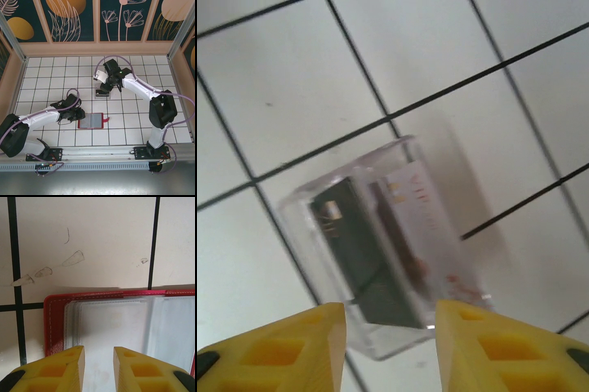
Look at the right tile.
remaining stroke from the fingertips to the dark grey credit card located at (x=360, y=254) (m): 0.08
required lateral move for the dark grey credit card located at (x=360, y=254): left
